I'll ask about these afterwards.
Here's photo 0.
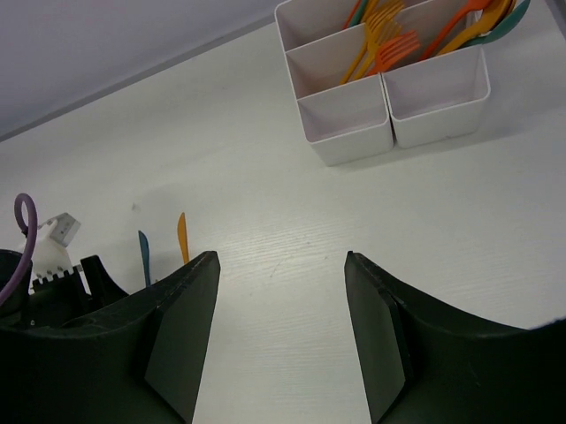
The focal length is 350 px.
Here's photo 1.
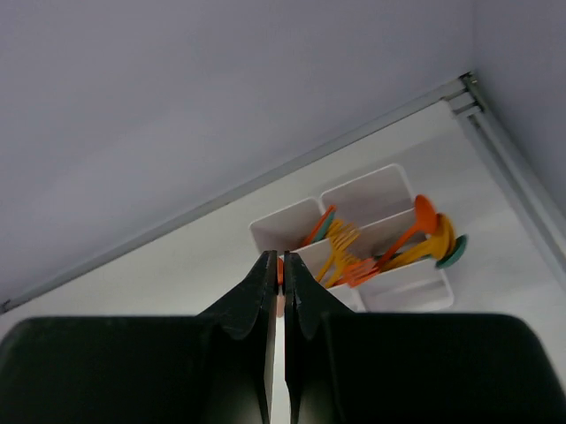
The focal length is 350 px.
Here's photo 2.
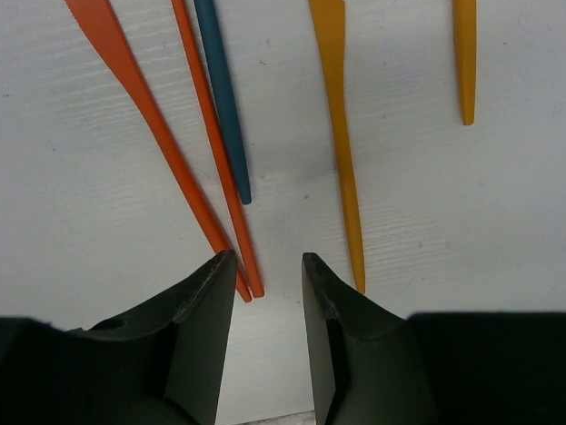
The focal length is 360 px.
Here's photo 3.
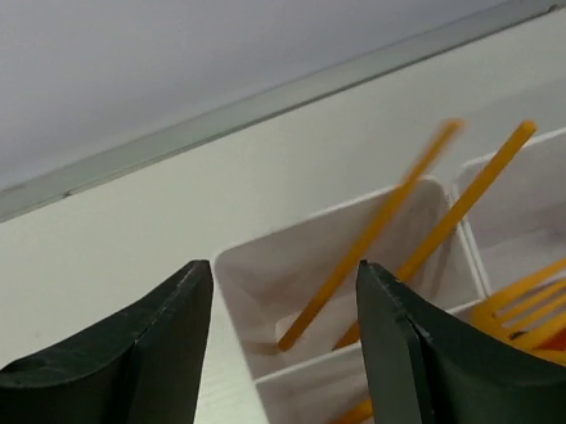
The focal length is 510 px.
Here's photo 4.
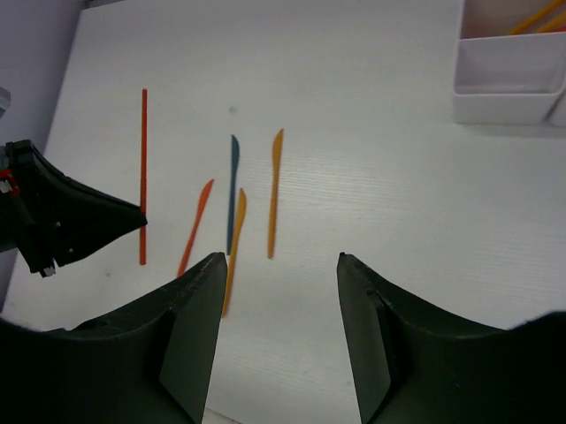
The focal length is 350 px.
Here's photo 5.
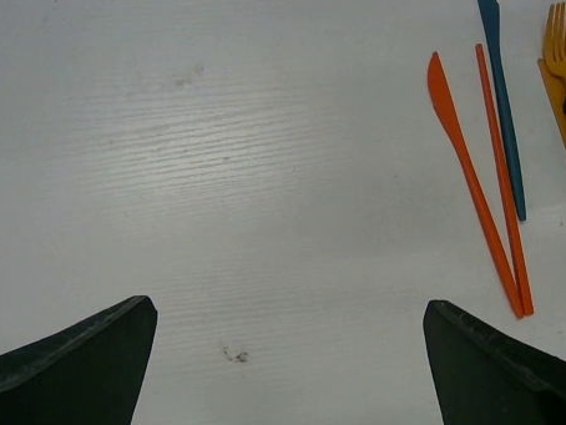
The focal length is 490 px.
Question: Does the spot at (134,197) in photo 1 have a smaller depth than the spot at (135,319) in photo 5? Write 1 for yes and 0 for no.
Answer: 0

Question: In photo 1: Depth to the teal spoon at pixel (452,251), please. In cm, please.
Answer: 32 centimetres

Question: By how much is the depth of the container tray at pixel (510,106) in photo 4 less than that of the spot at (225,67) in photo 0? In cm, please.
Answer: 23 centimetres

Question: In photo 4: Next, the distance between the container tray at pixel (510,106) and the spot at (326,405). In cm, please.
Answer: 38 centimetres

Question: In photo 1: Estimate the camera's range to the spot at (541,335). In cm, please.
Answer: 37 centimetres

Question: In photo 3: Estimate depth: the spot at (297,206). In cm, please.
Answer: 34 centimetres

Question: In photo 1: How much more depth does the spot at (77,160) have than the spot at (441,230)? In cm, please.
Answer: 19 centimetres

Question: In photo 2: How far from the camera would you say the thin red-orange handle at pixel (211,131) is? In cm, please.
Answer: 16 centimetres

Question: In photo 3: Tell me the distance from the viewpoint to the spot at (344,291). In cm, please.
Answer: 30 centimetres

